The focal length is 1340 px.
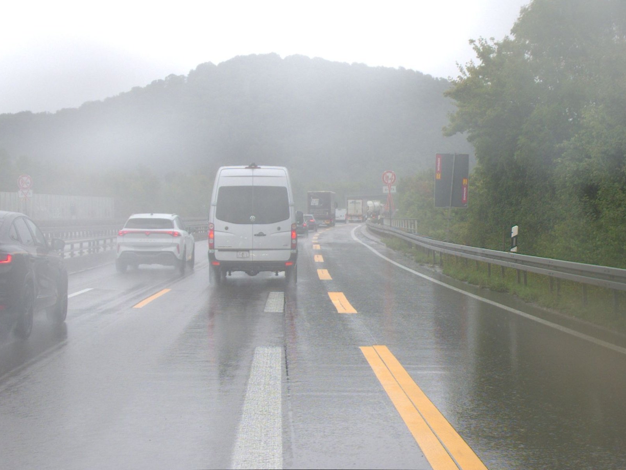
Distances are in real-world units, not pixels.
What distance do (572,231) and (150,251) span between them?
38.4 ft

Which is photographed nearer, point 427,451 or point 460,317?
point 427,451

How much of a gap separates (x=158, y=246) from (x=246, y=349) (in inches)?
272

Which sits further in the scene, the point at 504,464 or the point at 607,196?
the point at 607,196

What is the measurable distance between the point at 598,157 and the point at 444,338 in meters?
29.2

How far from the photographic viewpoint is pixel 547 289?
2537 centimetres

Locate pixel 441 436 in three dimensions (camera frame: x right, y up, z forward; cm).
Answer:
(88, -137, 918)

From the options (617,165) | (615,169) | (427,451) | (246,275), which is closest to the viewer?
(427,451)

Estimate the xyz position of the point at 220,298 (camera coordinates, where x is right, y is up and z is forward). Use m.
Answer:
(-1.98, -1.34, 28.58)

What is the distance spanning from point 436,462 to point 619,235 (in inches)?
1018

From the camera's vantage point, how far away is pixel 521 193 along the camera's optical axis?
5335 centimetres

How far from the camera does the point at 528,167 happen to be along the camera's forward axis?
1922 inches

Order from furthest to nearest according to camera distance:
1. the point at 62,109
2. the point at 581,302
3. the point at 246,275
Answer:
the point at 62,109 > the point at 246,275 > the point at 581,302

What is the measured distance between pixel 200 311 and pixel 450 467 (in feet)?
67.7

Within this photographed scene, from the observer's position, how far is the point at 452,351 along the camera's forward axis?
225ft

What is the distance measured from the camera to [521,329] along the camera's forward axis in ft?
92.3

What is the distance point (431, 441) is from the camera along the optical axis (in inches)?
352

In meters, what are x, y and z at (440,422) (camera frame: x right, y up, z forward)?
(0.93, -1.36, 9.81)

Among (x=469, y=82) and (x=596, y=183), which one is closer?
(x=596, y=183)

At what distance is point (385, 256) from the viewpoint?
6892 centimetres

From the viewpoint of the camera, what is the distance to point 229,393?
28.4 meters

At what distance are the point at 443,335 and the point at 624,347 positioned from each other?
2092 inches

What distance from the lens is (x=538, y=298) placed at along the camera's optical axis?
25011mm
